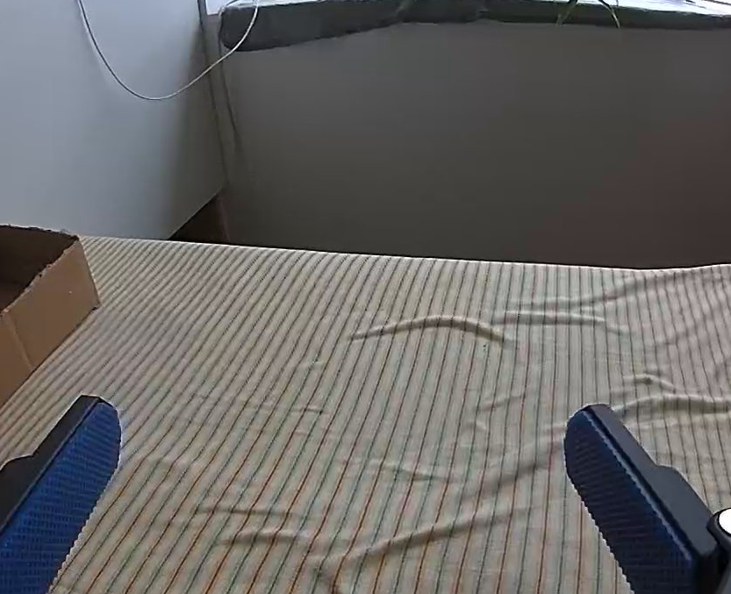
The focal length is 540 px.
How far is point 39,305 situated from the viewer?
0.35 m

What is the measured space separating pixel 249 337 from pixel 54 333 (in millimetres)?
157

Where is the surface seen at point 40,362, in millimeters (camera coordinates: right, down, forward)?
(-246, 55, 357)

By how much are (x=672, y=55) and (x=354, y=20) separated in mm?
476

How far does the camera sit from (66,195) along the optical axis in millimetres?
574

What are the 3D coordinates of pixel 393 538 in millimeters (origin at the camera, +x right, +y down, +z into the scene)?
(14, 117, 244)

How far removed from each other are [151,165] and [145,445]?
1.793 feet

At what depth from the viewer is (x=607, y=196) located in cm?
77.0

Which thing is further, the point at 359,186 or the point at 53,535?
the point at 359,186

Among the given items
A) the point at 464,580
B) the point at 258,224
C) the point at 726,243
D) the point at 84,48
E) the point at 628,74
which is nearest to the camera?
the point at 464,580

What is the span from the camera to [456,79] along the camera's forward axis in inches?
29.01

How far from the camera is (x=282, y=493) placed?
0.885 feet

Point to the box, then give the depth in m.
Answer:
(19,328), 0.330 m

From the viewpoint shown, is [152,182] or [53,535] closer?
[53,535]

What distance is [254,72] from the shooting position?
2.663ft

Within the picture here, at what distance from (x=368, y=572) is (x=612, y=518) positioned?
17.2 centimetres

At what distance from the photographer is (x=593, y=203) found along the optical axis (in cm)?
78.3

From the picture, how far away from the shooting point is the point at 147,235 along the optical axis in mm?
747
